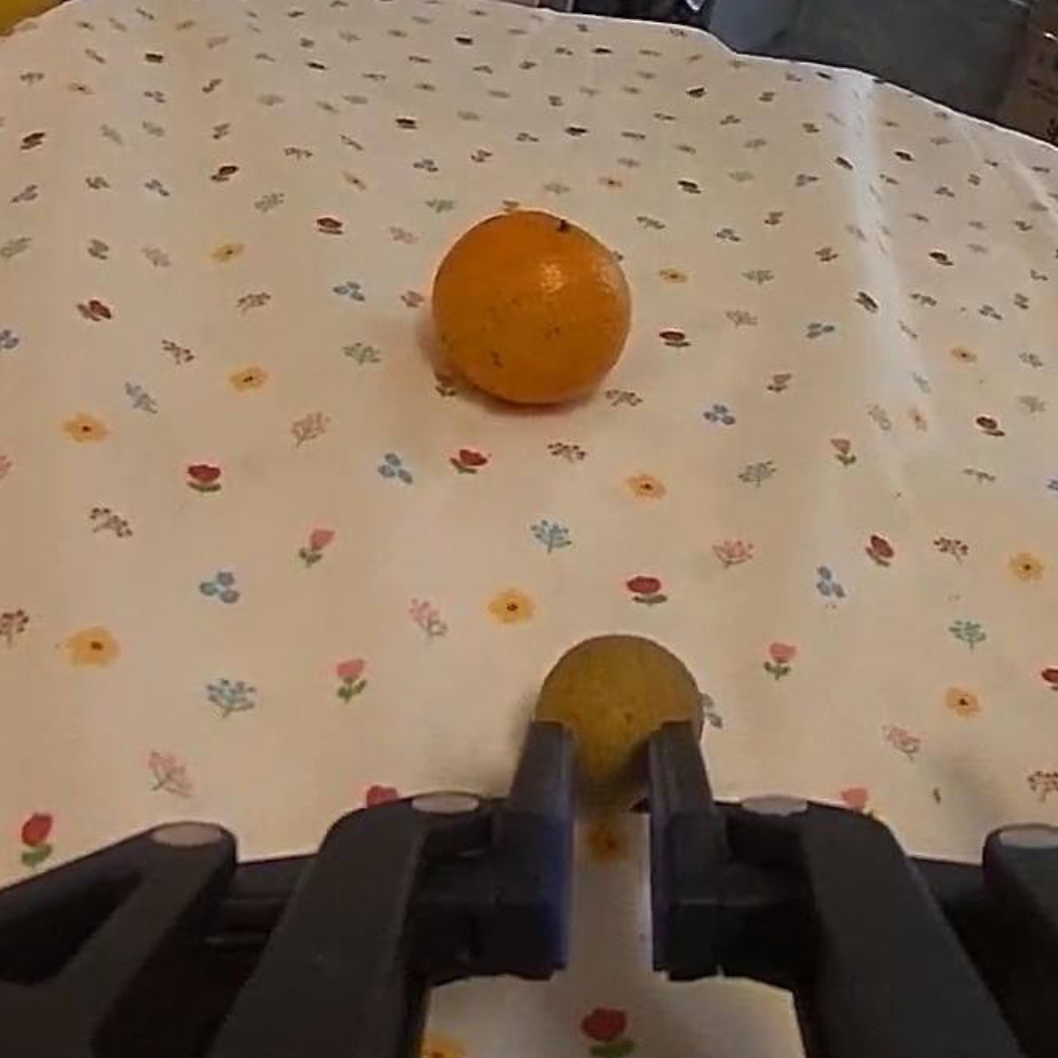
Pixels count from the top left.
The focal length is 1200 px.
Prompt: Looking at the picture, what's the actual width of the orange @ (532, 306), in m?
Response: Approx. 0.041 m

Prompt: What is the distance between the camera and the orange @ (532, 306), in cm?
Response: Approx. 23.8 cm

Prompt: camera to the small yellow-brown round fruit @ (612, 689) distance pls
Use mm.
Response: Approx. 162 mm

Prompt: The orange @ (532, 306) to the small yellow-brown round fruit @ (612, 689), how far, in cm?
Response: Approx. 10.0 cm

